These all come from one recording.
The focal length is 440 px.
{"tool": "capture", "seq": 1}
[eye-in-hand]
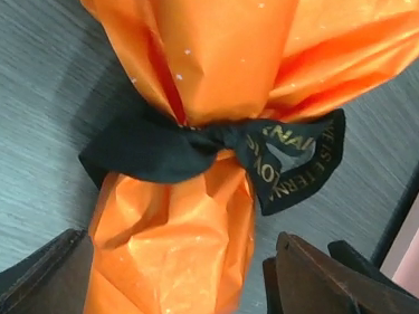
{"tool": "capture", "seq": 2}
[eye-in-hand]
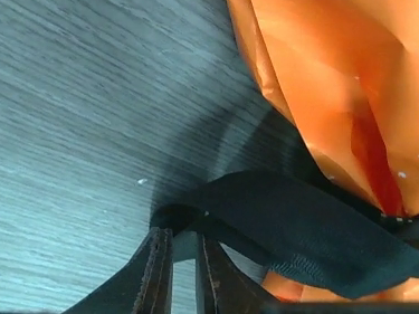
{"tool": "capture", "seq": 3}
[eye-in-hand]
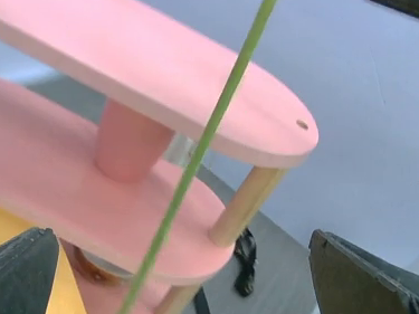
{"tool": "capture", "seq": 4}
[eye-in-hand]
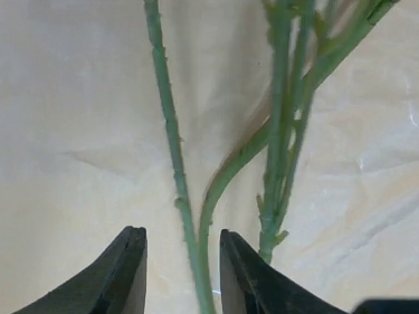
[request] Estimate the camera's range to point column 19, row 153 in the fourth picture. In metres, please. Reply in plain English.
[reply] Estimated at 0.183 meters.
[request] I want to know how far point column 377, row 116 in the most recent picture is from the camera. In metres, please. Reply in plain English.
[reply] About 0.178 meters.
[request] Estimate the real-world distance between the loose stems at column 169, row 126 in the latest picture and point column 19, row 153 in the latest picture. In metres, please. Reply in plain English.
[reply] 0.065 meters or so.
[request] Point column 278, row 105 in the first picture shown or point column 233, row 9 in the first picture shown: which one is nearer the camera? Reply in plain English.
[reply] Point column 233, row 9 in the first picture shown, I think.
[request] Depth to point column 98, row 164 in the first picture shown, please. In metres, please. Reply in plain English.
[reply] The camera is 0.190 meters from point column 98, row 164 in the first picture shown.
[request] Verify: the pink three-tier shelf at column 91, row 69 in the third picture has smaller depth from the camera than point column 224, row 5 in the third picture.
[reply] Yes.
